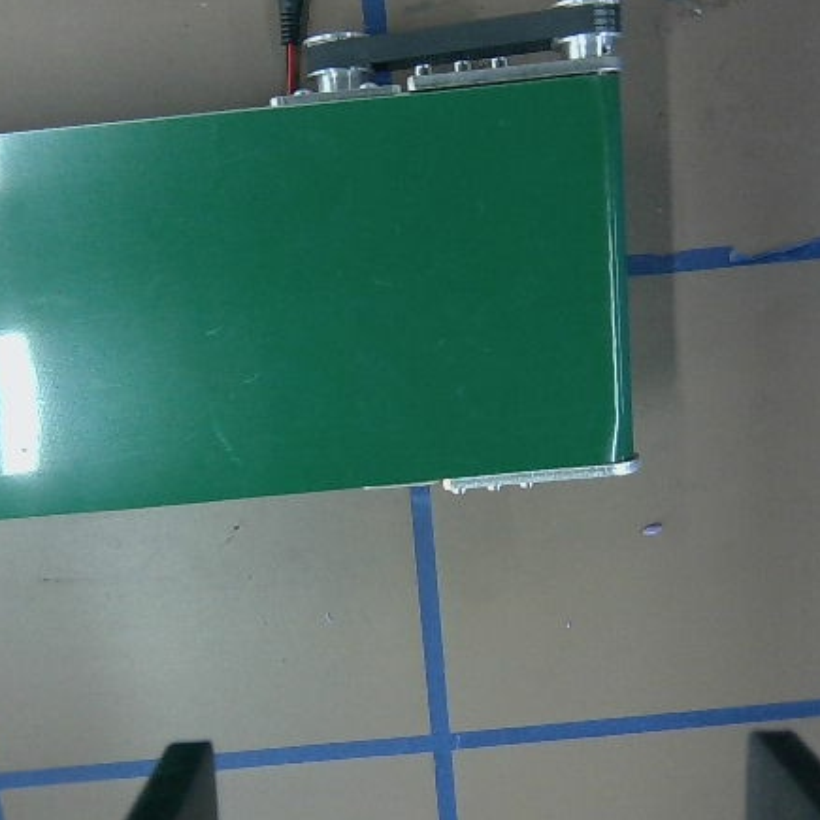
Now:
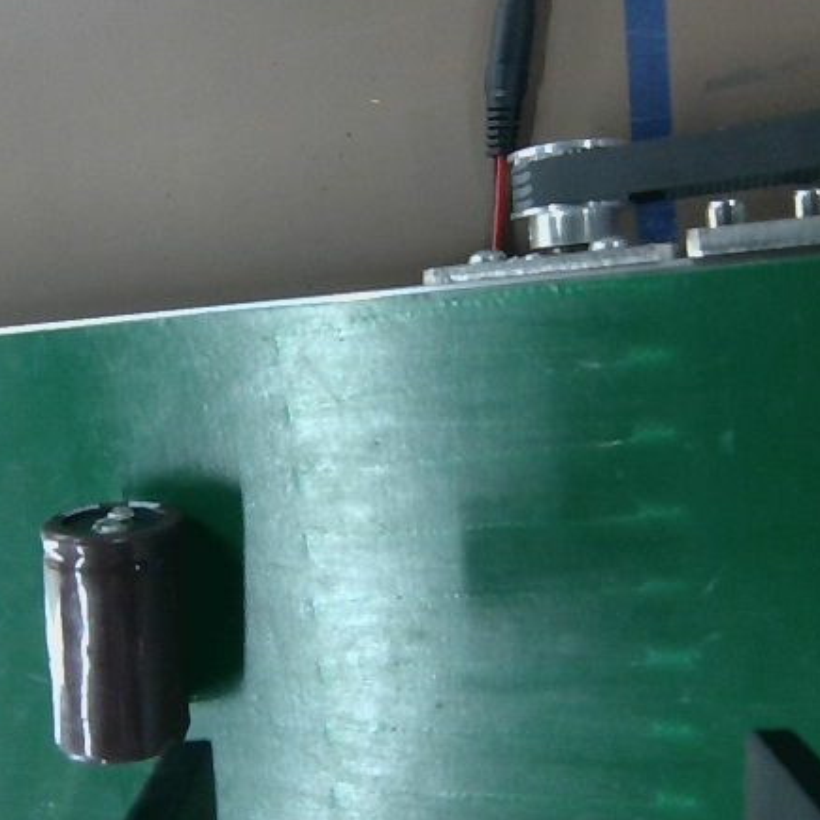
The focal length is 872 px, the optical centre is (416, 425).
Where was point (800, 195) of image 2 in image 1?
[457, 63]
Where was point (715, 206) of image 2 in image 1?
[418, 67]
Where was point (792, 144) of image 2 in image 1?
[452, 38]
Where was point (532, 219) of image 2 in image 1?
[320, 76]
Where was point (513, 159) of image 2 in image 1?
[307, 42]
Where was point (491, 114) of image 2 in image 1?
[283, 17]
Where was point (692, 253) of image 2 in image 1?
[410, 88]
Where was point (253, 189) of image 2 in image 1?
[116, 59]
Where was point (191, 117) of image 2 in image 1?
[65, 7]
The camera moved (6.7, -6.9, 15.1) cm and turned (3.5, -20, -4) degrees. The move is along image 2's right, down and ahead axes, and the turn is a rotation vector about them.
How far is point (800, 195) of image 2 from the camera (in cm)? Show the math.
Same point in image 1: (457, 63)
Lens distortion: small
Corrected for the turn = (457, 63) rotated by (-3.5, 20, 4) degrees = (801, 111)
Disparity in y = 111 - 195 = -84 px
Pixels from centre = 111 - 425 = -314 px
Depth = (focal length * move down - pixels from centre * move ahead) / disparity = (872 * (-6.9) - (-314) * 15.1) / (-84) = (-6016.8 - (-4741.4)) / (-84) = -1275.4 / (-84) = 15.2 cm
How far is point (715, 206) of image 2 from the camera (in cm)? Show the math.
Same point in image 1: (418, 67)
Lens distortion: small
Corrected for the turn = (418, 67) rotated by (-3.5, 20, 4) degrees = (757, 118)
Disparity in y = 118 - 206 = -88 px
Pixels from centre = 118 - 425 = -307 px
Depth = (focal length * move down - pixels from centre * move ahead) / disparity = (872 * (-6.9) - (-307) * 15.1) / (-88) = (-6016.8 - (-4635.7)) / (-88) = -1381.1 / (-88) = 15.7 cm
